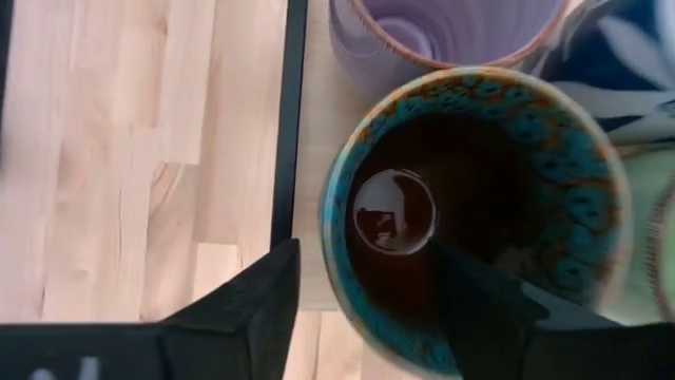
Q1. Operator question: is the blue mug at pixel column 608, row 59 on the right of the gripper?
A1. yes

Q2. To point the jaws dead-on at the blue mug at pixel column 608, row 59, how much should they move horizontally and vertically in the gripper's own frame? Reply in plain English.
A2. The alignment correction needed for the blue mug at pixel column 608, row 59 in the end effector's frame is 0.100 m to the right and 0.058 m up.

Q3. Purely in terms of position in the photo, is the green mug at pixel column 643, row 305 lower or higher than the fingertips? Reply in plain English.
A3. The green mug at pixel column 643, row 305 is lower in the photo.

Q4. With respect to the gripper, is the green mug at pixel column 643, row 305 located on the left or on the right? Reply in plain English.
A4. The green mug at pixel column 643, row 305? right.

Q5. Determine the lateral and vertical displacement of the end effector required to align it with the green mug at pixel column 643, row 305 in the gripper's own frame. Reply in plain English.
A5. Shift 0.105 m to the right and 0.029 m down.

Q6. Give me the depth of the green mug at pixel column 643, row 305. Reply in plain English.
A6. Approximately 0.127 m.

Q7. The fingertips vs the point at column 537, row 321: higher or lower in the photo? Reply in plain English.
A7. In the photo, the fingertips appear higher than the point at column 537, row 321.

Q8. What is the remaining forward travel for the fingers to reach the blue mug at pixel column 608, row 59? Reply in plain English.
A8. Roughly 0.052 m.

